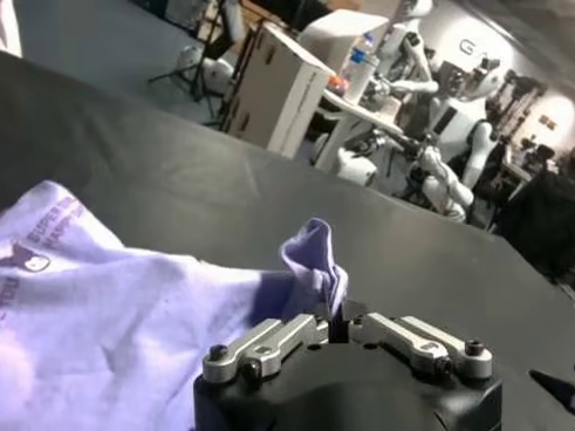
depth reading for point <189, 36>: 17.4 ft
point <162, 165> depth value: 1.5 ft
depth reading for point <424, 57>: 8.6 ft
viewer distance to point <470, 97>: 6.4 ft
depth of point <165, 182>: 1.4 ft
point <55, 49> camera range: 9.2 ft
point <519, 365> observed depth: 1.4 ft
